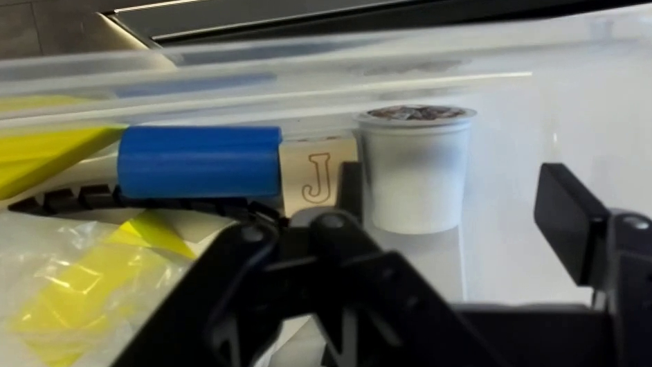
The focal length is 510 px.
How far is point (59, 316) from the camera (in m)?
0.217
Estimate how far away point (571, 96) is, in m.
0.246
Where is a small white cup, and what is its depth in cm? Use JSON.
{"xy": [414, 147], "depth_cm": 20.5}
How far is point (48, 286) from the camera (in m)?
0.217
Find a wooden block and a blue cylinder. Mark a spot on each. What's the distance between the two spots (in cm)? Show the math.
Wooden block: pixel (313, 156), depth ≈ 20.4 cm
Blue cylinder: pixel (180, 161), depth ≈ 20.1 cm
Offset in the image plane ≈ 5.2 cm
Depth offset = 20.4 - 20.1 = 0.3 cm
Straight-line distance = √(offset in the image plane² + depth offset²) = √(5.2² + 0.3²) = 5.2 cm
